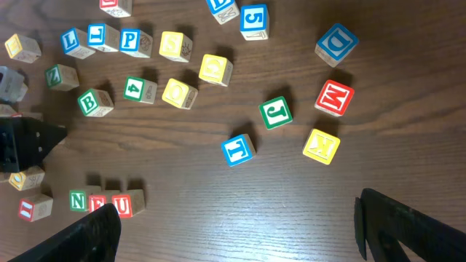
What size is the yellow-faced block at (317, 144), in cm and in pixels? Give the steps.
Real size ~ 3.1 cm
Edges: (307, 140), (335, 152)
Apparent size = sqrt((335 - 307)**2 + (152 - 140)**2) = 30 px
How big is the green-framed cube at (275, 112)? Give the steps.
Real size ~ 3.0 cm
Edges: (263, 117), (288, 108)
Apparent size = sqrt((288 - 263)**2 + (117 - 108)**2) = 27 px
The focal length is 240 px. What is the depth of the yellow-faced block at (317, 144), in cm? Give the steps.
Distance from the camera = focal length * real size / apparent size = 240 * 3.1 / 30 = 24.8 cm
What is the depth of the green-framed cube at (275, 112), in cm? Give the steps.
Distance from the camera = focal length * real size / apparent size = 240 * 3.0 / 27 = 26.7 cm
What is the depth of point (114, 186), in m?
0.360
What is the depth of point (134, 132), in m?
0.349
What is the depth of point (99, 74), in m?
0.365
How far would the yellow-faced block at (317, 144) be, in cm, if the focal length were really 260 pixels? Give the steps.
Distance from the camera = focal length * real size / apparent size = 260 * 3.1 / 30 = 26.9 cm
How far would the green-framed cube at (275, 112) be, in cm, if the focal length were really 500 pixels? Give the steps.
Distance from the camera = focal length * real size / apparent size = 500 * 3.0 / 27 = 55.6 cm
